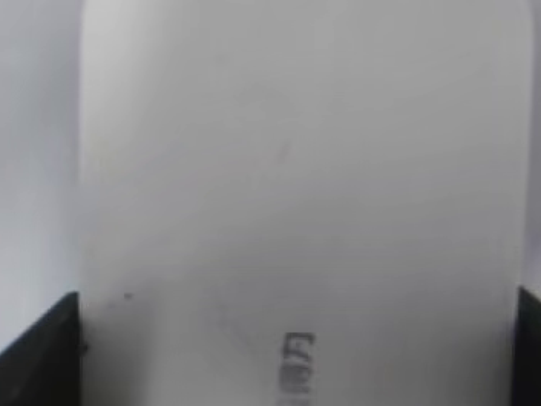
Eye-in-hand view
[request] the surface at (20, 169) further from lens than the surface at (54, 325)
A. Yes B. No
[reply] A. Yes
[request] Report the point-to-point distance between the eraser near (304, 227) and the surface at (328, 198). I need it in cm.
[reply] 0.5 centimeters
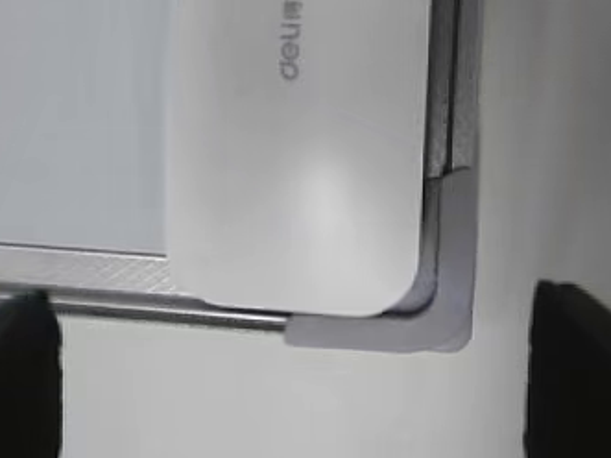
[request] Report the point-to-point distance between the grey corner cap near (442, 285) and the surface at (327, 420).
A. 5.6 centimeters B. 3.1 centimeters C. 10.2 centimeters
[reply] A. 5.6 centimeters
